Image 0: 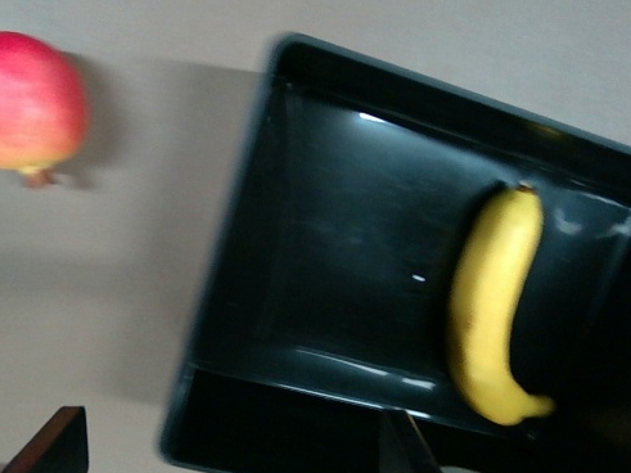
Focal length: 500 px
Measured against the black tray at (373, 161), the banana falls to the right in the image.
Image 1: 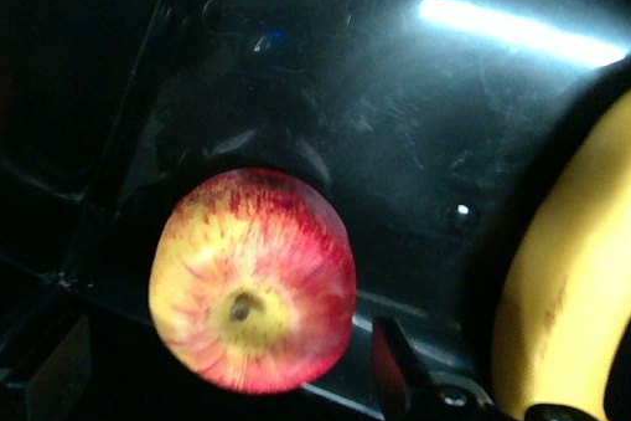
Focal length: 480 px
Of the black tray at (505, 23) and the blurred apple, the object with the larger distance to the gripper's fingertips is the black tray.
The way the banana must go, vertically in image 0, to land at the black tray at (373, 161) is up.
